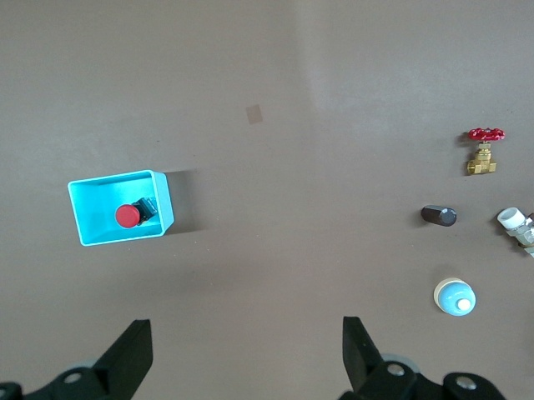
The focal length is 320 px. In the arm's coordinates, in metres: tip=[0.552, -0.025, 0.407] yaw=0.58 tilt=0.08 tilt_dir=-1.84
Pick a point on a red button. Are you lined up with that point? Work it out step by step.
Red button: pixel (127, 216)
Going straight down, the gripper lands at: (278, 204)
Gap right in the image ≈ -0.236 m
Gap up in the image ≈ -0.004 m
Image right, in the arm's axes = (cos(yaw), sin(yaw)) = (cos(0.58), sin(0.58)) = (0.836, 0.548)
Image up, in the arm's axes = (-sin(yaw), cos(yaw)) = (-0.548, 0.836)
Move = gap right * image right + gap up * image up = -0.236 * (0.836, 0.548) + (-0.004) * (-0.548, 0.836) = (-0.195, -0.133) m
New position = tip + move = (0.552, -0.025) + (-0.195, -0.133) = (0.357, -0.158) m
Length of the move = sqrt((-0.195)^2 + (-0.133)^2) = 0.236 m
Lined up (within 0.02 m)? 0.236 >= 0.02, so no
